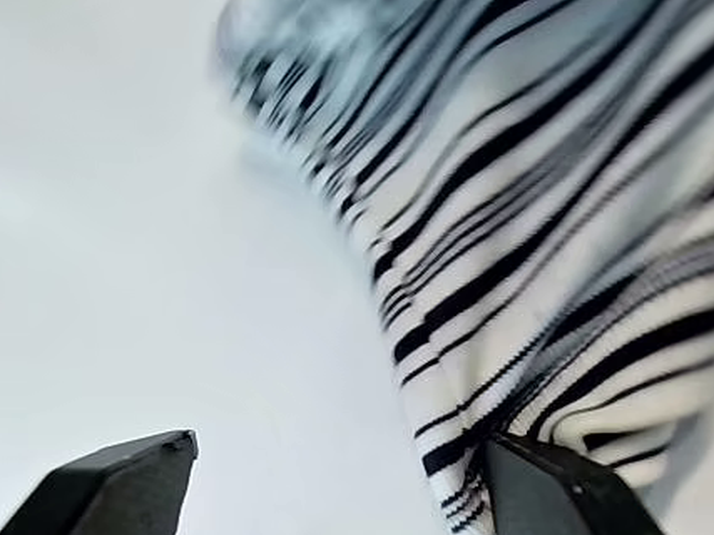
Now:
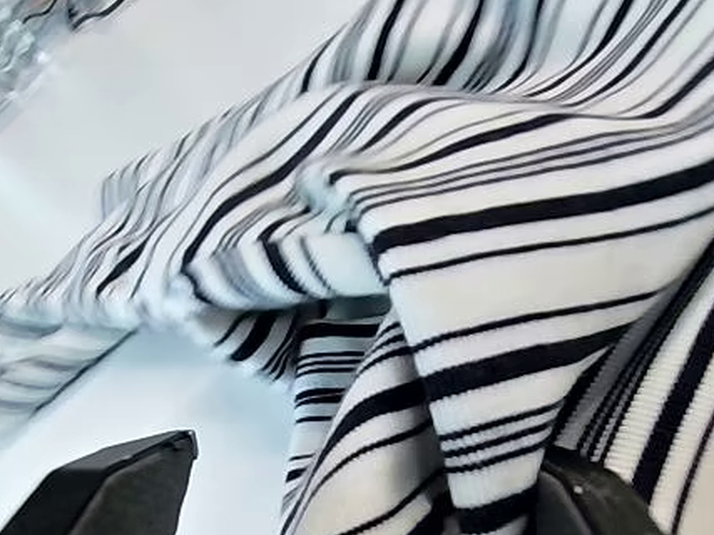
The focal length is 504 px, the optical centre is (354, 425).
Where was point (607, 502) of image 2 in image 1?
on the gripper
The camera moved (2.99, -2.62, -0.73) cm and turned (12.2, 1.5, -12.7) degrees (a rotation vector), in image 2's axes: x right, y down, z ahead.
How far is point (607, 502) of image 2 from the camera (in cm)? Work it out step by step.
Match in image 1: it moves with the camera, so can't triangulate
Depth ≈ 6.6 cm
